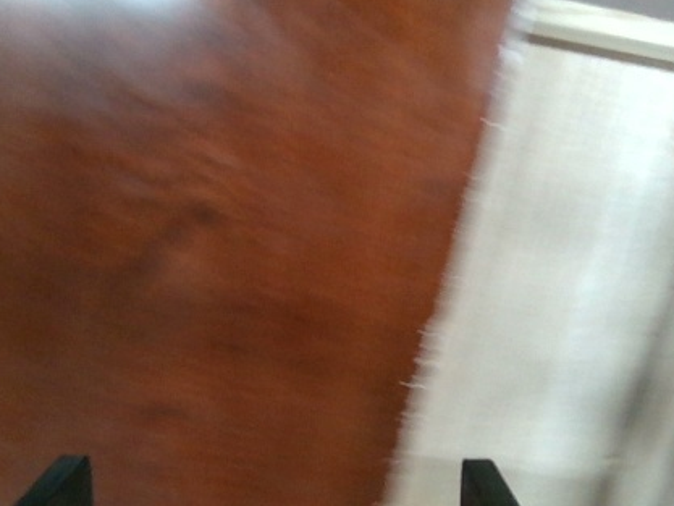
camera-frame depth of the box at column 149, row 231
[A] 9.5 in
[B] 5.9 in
A
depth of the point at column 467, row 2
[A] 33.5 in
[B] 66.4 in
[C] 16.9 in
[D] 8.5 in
D
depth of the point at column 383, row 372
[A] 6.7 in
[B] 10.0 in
B
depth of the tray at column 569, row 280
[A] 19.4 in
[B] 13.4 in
B
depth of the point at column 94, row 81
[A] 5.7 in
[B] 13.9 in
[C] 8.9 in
C
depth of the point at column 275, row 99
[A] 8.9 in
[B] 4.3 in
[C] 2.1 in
A
